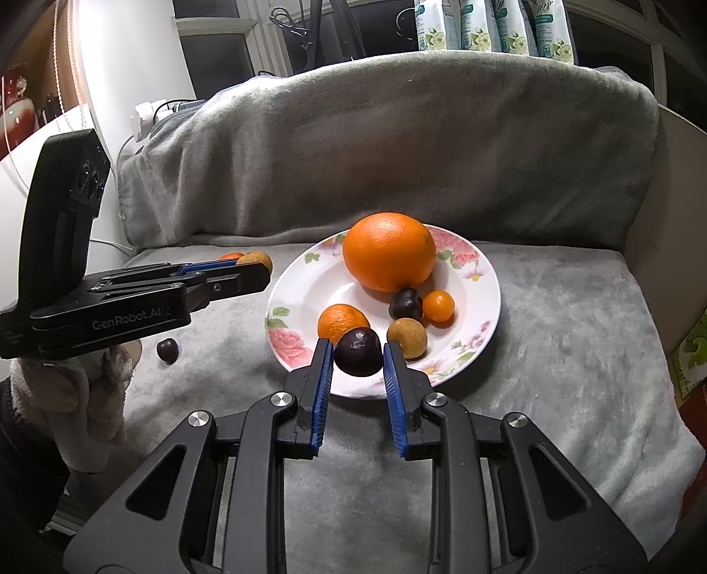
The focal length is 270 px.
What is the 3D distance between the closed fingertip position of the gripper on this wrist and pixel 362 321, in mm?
54

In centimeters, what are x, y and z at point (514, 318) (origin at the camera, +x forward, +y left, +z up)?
(18.3, -12.2, -3.1)

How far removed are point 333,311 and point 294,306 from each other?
0.05 meters

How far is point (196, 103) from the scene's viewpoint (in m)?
0.33

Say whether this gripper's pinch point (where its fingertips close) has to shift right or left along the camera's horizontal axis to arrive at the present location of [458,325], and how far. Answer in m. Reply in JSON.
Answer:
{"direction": "right", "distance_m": 0.071}

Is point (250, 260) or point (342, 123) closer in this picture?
point (250, 260)

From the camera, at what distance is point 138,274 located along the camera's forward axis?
13.9cm

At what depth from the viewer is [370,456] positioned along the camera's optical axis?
13.4 centimetres

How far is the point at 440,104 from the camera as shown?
190 millimetres

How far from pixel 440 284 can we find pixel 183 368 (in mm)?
249

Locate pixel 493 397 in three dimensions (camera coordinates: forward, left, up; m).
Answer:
(0.145, -0.088, -0.075)

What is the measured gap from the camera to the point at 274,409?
0.07 meters

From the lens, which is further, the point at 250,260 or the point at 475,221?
the point at 475,221

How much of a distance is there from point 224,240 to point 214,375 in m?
0.24

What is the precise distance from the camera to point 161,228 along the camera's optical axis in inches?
16.00

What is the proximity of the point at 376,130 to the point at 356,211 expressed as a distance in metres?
0.10

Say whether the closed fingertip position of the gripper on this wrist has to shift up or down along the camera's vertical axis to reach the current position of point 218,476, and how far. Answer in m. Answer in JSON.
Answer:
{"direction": "down", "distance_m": 0.019}

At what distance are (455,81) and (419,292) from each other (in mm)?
186

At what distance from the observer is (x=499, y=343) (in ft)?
0.56

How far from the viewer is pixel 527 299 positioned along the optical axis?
19.2cm

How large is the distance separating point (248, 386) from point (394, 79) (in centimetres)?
28.0

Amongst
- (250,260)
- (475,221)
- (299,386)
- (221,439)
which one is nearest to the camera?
(221,439)

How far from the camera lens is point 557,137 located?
6.56 inches

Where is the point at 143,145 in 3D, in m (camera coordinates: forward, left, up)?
(0.392, 0.447, 0.282)

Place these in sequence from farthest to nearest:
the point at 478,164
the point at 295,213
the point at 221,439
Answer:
the point at 295,213 > the point at 478,164 > the point at 221,439

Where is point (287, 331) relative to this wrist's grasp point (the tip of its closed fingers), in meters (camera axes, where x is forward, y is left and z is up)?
(0.066, 0.051, -0.003)

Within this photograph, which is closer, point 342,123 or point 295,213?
point 342,123
